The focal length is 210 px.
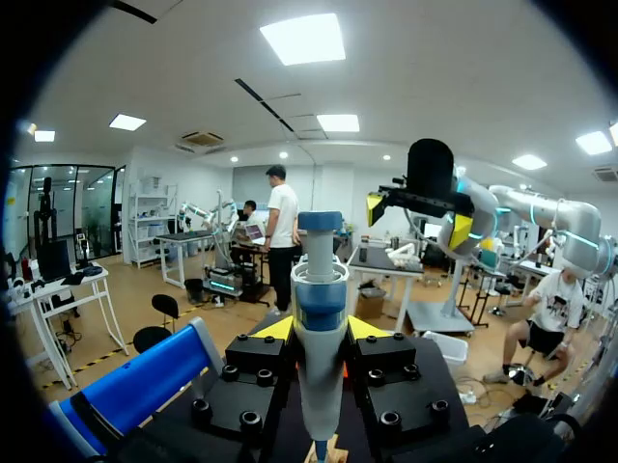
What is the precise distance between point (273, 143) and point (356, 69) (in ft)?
8.642

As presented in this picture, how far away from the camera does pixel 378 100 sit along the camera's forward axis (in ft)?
6.540

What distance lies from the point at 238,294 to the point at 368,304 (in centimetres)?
162.2

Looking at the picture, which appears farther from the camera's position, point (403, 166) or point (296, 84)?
point (403, 166)

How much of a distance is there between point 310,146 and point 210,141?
6.903 feet

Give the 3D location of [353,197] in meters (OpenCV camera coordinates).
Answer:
(0.914, -1.133, 5.188)

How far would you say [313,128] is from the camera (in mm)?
3144

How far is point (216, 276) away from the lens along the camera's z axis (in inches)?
97.51

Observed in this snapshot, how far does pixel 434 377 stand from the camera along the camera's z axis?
0.436 meters

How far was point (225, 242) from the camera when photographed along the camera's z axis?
108.88 inches

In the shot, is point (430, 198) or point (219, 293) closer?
point (430, 198)

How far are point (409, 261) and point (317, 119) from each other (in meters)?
2.417

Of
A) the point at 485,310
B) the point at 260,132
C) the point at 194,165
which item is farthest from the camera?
the point at 194,165

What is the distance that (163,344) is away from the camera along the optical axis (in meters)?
0.180

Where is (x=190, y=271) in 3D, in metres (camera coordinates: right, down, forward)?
(-2.423, 0.581, 3.320)

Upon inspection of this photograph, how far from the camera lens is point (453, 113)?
70.67 inches

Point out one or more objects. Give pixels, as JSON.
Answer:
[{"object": "pipette", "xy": [321, 318]}]

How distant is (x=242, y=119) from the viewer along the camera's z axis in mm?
2636
